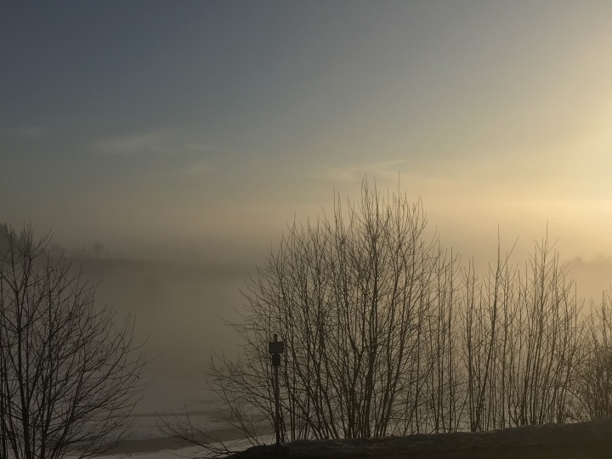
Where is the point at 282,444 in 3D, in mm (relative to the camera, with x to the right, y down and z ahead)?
(-360, 3318, 10844)

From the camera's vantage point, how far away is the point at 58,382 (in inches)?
684

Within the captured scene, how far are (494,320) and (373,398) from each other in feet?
15.0

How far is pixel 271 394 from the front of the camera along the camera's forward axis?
1685cm

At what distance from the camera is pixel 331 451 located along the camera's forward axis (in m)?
10.3

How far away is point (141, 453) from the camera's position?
6828 cm

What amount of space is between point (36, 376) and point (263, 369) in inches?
211

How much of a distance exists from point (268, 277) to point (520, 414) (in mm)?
7604

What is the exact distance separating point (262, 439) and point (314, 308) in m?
14.2

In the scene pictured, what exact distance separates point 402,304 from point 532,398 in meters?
4.73

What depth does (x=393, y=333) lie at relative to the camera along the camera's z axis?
1712 centimetres

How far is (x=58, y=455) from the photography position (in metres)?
16.6

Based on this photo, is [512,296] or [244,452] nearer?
[244,452]

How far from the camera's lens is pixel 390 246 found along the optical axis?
1718 cm

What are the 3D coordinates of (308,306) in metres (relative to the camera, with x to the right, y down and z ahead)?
(0.08, 1.87, 17.13)

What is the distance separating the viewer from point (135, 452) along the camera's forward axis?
70.3m

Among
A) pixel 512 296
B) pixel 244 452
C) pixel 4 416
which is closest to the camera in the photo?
pixel 244 452

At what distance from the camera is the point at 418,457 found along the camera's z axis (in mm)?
10063

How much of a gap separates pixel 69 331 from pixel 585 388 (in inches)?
601

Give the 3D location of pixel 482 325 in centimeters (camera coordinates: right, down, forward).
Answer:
(498, 271, 1984)

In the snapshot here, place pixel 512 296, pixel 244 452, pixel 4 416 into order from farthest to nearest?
pixel 512 296, pixel 4 416, pixel 244 452

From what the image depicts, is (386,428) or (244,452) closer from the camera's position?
(244,452)

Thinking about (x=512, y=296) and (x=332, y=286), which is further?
(x=512, y=296)
